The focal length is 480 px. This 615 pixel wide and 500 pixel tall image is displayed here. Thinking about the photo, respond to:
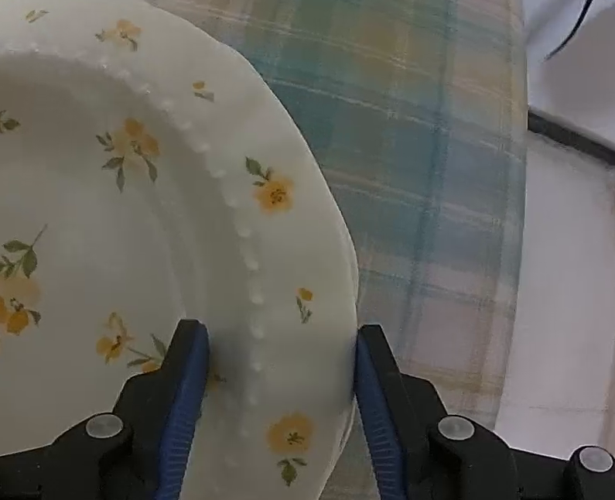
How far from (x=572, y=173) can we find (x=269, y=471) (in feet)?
3.886

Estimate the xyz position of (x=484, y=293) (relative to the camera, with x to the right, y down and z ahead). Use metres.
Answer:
(0.066, 0.017, 0.169)

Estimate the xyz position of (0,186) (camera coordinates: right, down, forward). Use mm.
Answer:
(-97, -19, 127)

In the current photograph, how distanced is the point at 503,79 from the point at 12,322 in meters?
0.212

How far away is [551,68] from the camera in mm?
799

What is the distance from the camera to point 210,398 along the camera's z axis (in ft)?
0.383

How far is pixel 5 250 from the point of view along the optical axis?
0.127m

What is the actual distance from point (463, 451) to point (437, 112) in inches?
5.51

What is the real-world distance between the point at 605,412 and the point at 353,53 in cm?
117.1

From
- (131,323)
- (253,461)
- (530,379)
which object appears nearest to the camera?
(253,461)

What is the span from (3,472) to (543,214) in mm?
1136

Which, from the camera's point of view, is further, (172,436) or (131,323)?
(131,323)

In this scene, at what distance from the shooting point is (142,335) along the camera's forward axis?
12.8 cm

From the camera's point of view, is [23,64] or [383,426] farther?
[23,64]

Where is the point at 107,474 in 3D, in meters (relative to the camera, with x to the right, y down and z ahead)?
(-0.032, 0.038, 0.068)

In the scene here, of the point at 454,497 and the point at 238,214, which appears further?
the point at 238,214

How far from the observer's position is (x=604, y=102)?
2.746ft

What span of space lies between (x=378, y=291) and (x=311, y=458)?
6.9 cm

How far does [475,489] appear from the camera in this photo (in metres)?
0.065

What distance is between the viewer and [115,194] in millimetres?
131

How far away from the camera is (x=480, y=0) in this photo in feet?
0.644

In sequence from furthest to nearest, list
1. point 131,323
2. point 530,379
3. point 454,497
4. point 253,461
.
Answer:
point 530,379, point 131,323, point 253,461, point 454,497

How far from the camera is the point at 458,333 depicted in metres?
0.165
